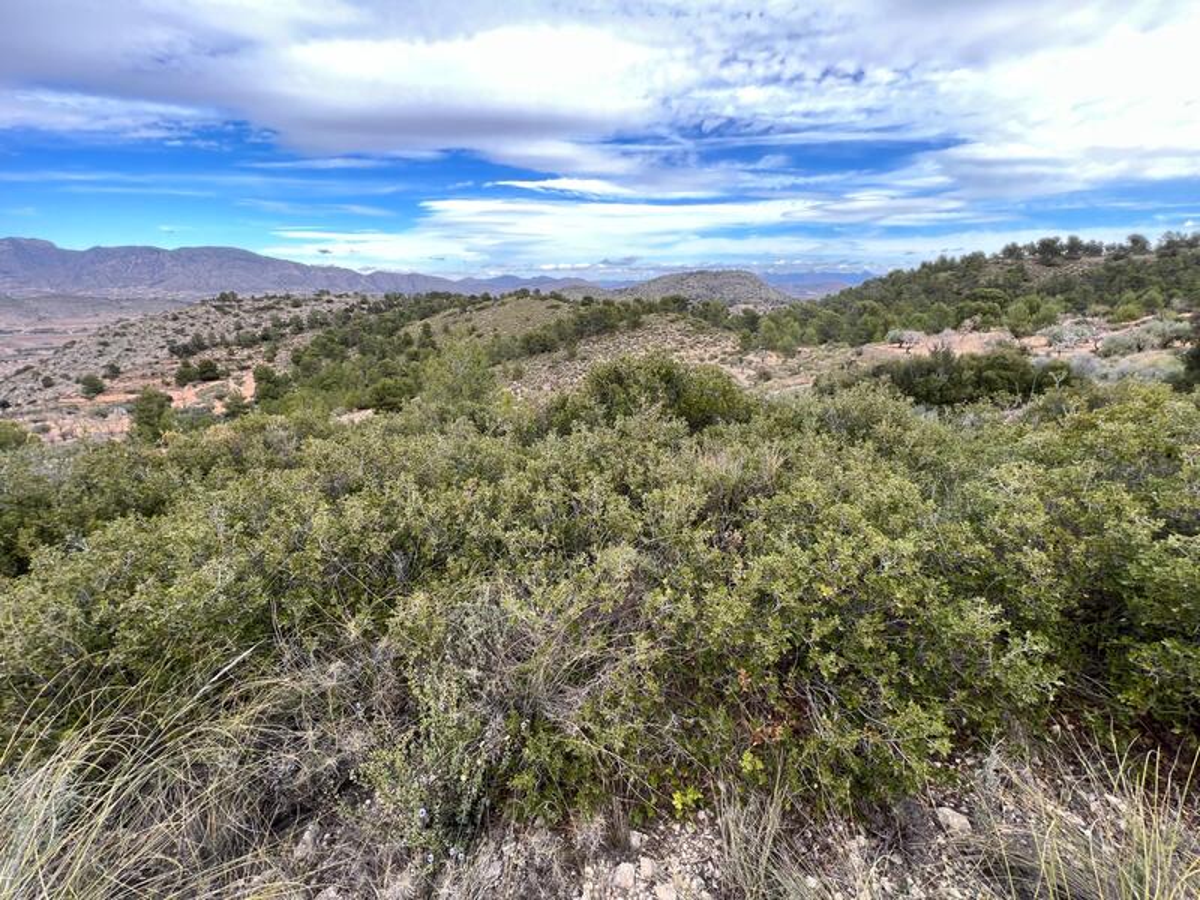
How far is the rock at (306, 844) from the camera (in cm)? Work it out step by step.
Endpoints: (318, 824), (297, 861)
Physical span ≈ 19.7 cm
Apparent span = √((318 - 297)² + (861 - 824)²) = 43 px
Focal length ≈ 530 px
Distance = focal length × physical span / apparent span = 530 × 19.7 / 43 = 242.8 cm
